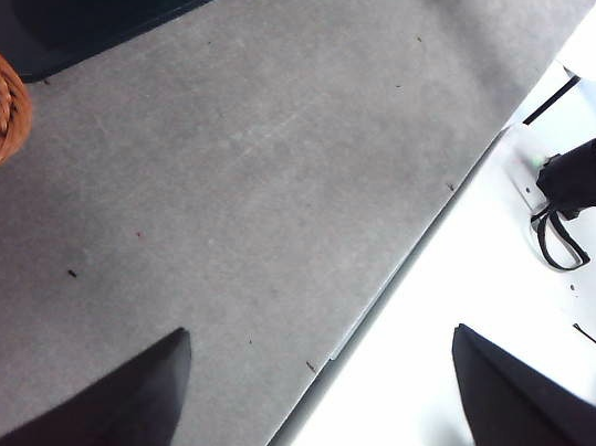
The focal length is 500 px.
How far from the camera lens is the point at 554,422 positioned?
0.076 meters

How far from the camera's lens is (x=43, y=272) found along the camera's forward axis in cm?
28.7

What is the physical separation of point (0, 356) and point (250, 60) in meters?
0.263

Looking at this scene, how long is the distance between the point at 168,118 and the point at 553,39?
20.86 inches

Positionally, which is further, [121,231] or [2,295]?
[121,231]

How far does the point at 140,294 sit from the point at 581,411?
0.267 meters

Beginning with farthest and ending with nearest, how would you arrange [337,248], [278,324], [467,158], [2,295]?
[467,158] → [337,248] → [278,324] → [2,295]

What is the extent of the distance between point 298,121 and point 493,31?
1.046 feet

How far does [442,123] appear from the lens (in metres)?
0.481

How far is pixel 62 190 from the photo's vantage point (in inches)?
12.01

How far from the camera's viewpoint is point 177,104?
1.170 feet

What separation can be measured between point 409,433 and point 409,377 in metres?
0.039

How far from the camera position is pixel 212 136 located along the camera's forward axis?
0.362 meters

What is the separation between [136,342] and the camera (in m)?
0.297

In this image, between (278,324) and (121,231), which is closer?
(121,231)

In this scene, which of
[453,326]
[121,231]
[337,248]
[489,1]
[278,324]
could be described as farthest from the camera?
[489,1]

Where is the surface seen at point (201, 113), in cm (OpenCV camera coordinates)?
(-6.9, -7.9, 36.3)

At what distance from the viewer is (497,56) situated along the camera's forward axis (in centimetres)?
56.1

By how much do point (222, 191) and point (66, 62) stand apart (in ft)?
0.412

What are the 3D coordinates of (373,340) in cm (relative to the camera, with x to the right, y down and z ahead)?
(5.5, 8.7, 36.8)

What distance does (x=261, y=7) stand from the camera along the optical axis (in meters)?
0.421

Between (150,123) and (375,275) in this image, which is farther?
(375,275)

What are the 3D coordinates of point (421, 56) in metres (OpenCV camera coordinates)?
(0.124, -0.167, 0.499)
